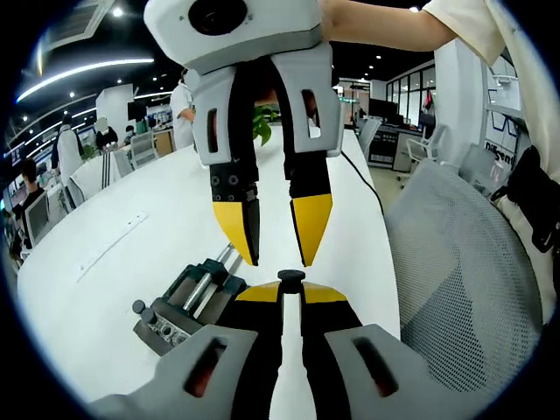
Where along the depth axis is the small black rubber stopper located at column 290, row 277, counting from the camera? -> 12.1 cm
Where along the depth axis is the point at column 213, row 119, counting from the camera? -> 9.7 cm
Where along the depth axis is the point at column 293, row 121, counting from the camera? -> 8.9 cm
